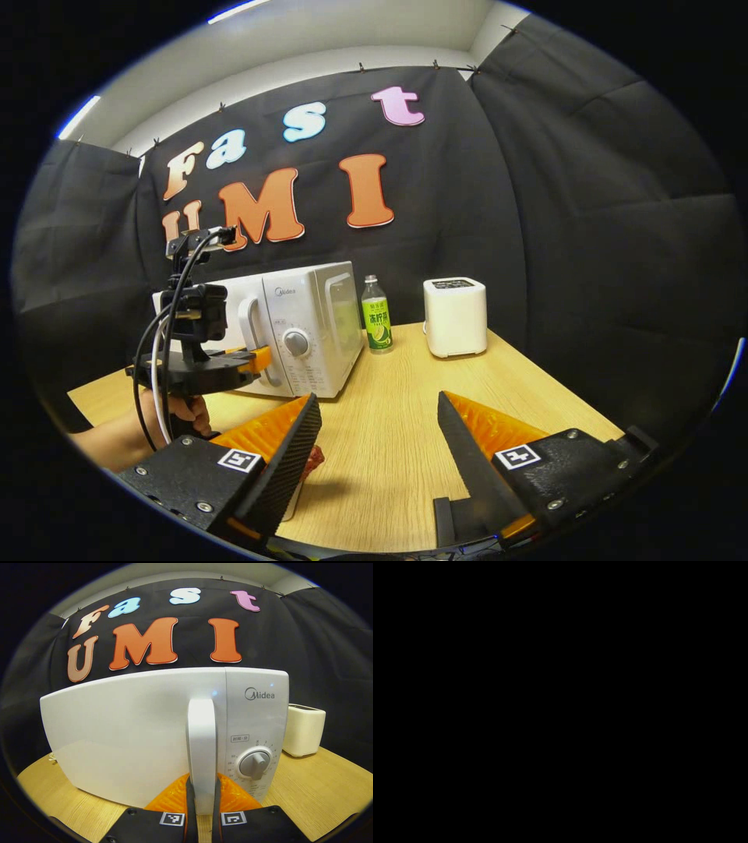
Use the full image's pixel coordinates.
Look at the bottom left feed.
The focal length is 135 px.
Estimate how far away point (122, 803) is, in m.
0.162
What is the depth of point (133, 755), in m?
0.132
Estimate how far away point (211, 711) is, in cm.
10.3
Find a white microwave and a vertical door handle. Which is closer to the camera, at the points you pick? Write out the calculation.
White microwave: at (127, 731), depth ≈ 12.5 cm
Vertical door handle: at (201, 740), depth ≈ 9.6 cm
Depths: 9.6 < 12.5
Answer: vertical door handle
